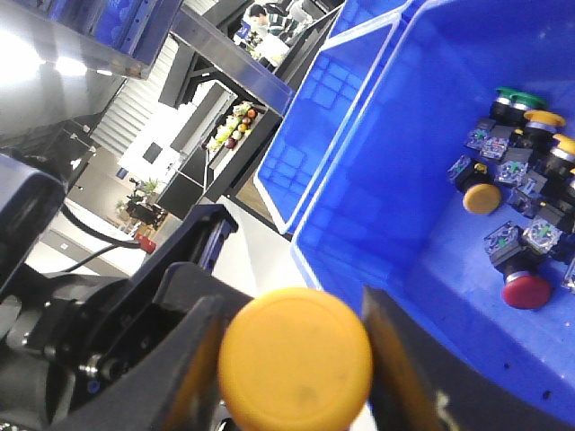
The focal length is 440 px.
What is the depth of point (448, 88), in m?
0.52
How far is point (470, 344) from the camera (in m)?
0.44
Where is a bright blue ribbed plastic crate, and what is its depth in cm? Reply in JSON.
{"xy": [386, 224], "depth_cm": 55.5}
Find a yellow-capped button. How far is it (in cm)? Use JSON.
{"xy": [296, 367], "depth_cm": 10.0}
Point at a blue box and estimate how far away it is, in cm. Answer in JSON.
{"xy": [330, 96], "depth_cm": 94.0}
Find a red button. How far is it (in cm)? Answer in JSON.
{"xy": [527, 292], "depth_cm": 38.1}
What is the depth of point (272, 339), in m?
0.10
